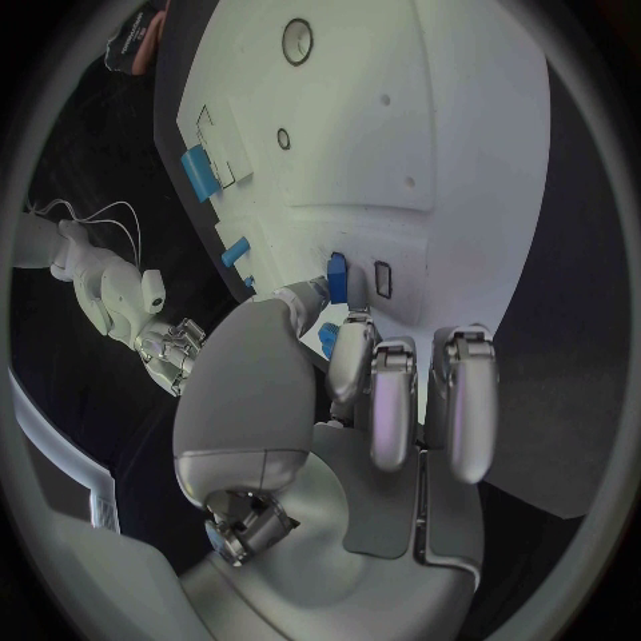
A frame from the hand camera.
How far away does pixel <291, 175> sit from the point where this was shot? Close to 11.5 centimeters.
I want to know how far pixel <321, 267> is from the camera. Depth: 16.2 centimeters.
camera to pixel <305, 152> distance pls 9.6 centimeters or so.
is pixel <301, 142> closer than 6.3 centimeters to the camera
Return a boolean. False
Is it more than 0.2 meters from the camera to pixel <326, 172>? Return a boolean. False
